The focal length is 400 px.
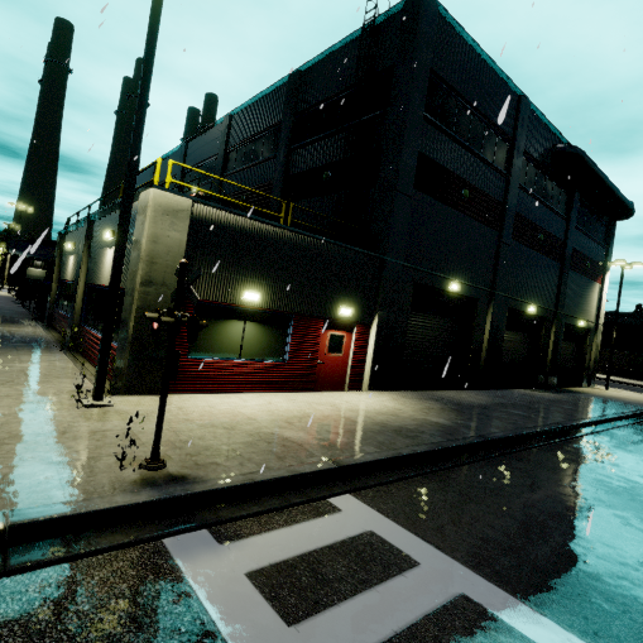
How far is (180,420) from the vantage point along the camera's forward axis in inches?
330

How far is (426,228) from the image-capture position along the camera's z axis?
16117 mm

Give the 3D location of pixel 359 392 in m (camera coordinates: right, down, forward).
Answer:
(1.39, 2.49, 14.33)

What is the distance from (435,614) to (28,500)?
449cm

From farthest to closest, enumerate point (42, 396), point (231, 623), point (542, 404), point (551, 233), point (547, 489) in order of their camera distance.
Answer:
point (551, 233) → point (542, 404) → point (42, 396) → point (547, 489) → point (231, 623)

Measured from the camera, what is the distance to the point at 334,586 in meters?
4.21

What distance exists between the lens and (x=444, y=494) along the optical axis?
22.6 feet

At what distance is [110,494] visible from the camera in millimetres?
5012

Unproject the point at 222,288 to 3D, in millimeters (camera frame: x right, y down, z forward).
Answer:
(-2622, -904, 11137)

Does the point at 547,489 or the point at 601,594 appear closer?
the point at 601,594

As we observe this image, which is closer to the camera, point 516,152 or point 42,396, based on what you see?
point 42,396

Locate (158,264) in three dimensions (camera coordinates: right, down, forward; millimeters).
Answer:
(-3832, -1366, 9884)

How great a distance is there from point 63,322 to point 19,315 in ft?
28.2

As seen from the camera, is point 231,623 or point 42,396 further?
point 42,396

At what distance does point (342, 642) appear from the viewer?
3.50 meters

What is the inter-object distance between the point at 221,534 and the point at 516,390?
20.0 meters

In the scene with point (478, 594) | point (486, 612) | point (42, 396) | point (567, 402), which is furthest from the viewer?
point (567, 402)

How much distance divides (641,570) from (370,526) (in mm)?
3629

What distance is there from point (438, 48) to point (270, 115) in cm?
1057

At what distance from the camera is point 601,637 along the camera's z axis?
12.6ft

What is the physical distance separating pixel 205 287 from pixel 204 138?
80.1 ft

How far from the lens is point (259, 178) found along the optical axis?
23209 millimetres

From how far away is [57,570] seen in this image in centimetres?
405
